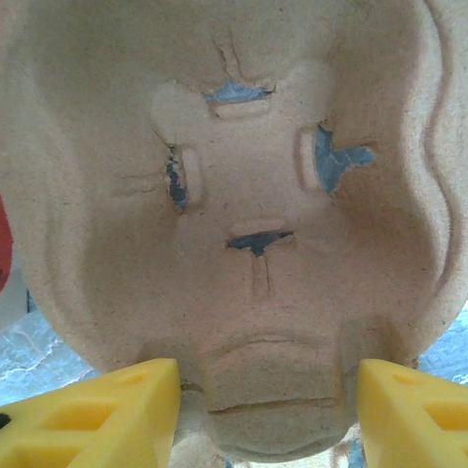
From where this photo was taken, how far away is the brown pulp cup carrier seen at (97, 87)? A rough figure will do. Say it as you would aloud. Four inches
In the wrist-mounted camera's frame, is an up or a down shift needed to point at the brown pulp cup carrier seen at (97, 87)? Up
